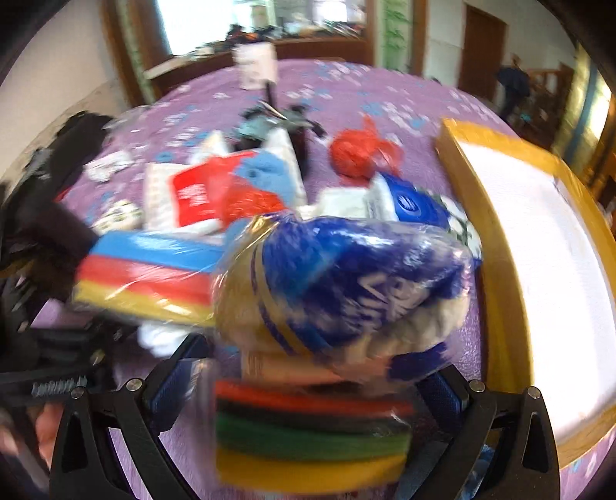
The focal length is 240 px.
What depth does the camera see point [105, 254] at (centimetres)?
10.1 centimetres.
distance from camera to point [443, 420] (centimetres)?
6.2 centimetres.
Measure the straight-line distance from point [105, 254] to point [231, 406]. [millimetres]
108 millimetres.
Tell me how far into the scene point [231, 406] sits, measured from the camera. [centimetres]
9.0 centimetres.
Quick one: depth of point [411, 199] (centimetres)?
12.6 centimetres.
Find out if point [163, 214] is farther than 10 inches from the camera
No.
